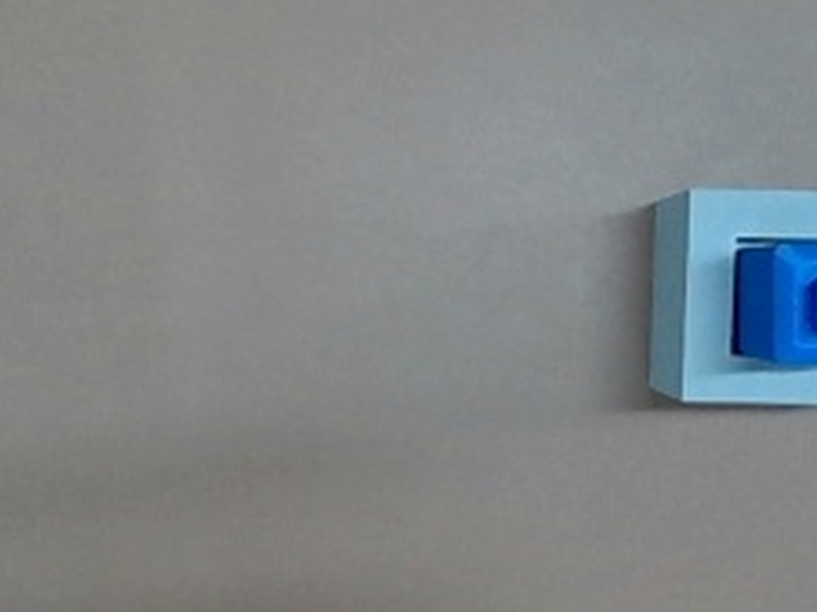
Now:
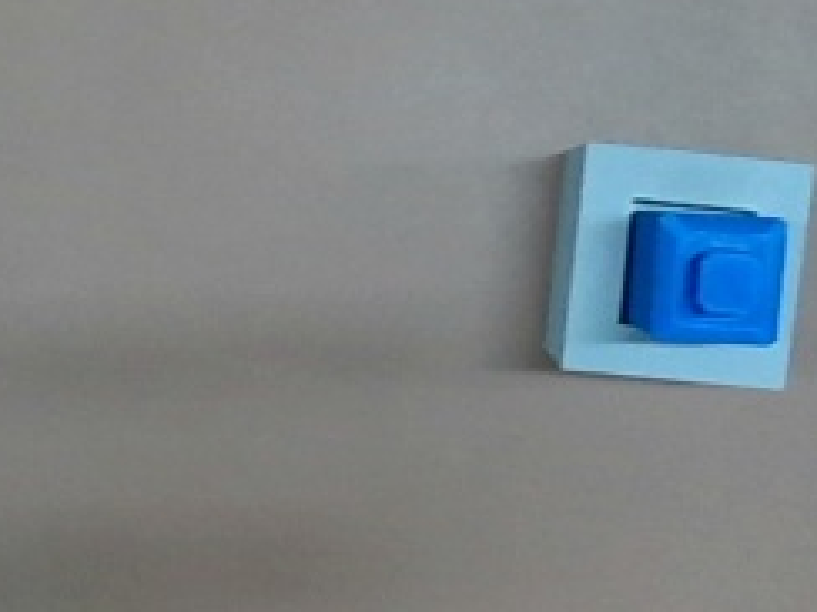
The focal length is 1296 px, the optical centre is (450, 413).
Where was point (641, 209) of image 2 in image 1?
[744, 246]
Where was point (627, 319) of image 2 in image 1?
[740, 350]
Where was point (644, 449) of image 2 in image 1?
[752, 477]
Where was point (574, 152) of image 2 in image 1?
[669, 200]
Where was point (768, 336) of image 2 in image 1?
out of view
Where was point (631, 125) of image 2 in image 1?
[714, 174]
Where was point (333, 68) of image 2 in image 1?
[432, 142]
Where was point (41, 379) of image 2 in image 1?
[175, 456]
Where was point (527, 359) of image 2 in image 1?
[632, 400]
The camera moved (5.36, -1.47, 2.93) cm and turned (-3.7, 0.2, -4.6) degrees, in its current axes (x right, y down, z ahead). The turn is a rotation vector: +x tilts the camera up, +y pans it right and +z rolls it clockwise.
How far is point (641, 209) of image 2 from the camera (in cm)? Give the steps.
Same point in image 1: (744, 246)
Lens distortion: small
With the camera's turn undone = (744, 246) rotated by (3.7, -0.2, 4.6) degrees = (758, 185)
Disparity in x = 758 - 641 = 117 px
Pixels from centre = 758 - 450 = 308 px
Depth = (focal length × move right - pixels from centre × move ahead) / disparity = (1296 × 5.36 - 308 × 2.93) / 117 = (6946.56 - 902.44) / 117 = 6044.12 / 117 = 51.7 cm
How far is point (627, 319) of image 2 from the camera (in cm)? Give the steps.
Same point in image 1: (740, 350)
Lens distortion: small
With the camera's turn undone = (740, 350) rotated by (3.7, -0.2, 4.6) degrees = (744, 289)
Disparity in x = 744 - 627 = 117 px
Pixels from centre = 744 - 450 = 294 px
Depth = (focal length × move right - pixels from centre × move ahead) / disparity = (1296 × 5.36 - 294 × 2.93) / 117 = (6946.56 - 861.42) / 117 = 6085.14 / 117 = 52.0 cm
